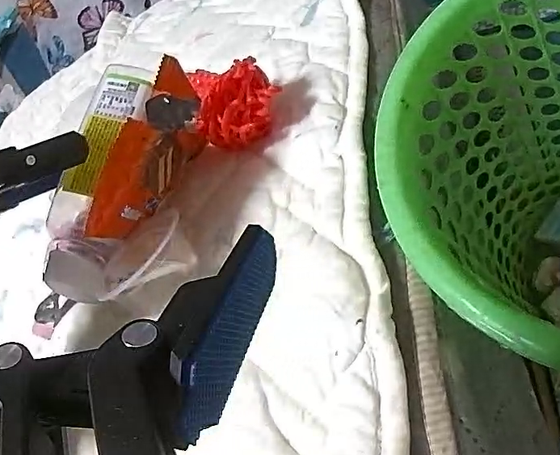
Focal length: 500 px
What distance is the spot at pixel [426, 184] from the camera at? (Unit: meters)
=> roughly 0.240 m
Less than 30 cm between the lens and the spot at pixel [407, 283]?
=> yes
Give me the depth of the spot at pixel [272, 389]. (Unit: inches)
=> roughly 8.5 in
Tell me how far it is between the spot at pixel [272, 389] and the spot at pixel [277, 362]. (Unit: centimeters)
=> roughly 1.3 cm
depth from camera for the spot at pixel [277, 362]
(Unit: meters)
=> roughly 0.221 m
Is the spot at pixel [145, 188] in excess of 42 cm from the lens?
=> no
